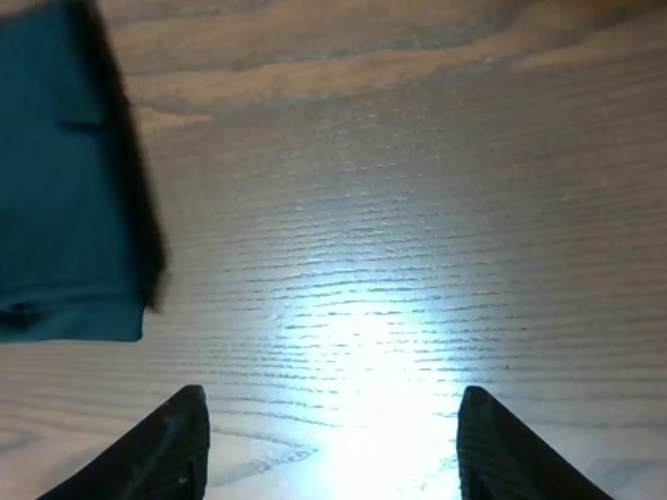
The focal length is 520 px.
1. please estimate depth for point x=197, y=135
0.253 m.
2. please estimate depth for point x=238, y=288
0.269 m.
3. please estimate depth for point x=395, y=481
0.274 m.
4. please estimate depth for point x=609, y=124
0.205 m.
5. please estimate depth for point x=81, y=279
0.268 m.
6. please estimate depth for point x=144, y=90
0.254 m.
